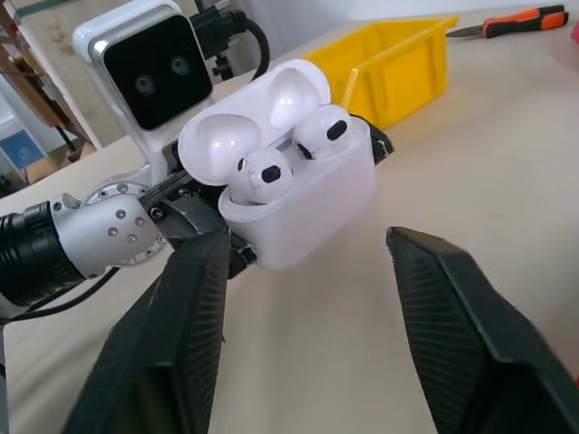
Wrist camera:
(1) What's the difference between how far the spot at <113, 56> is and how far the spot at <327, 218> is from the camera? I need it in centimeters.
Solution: 2.9 cm
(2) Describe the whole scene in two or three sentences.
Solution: A white and black robot arm holds an open white earbud case with two white earbuds in it above a light-coloured tabletop. Behind it are a yellow plastic bin and a tool with orange and black handles. The dark fingers of another gripper reach in from the bottom of the view.
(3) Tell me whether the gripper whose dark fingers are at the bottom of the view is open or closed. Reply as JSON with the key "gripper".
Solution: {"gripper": "open"}
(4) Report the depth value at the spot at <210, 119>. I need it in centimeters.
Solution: 12.1 cm
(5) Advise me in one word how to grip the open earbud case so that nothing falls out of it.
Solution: Gently
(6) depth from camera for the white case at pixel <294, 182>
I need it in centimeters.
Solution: 11.9 cm
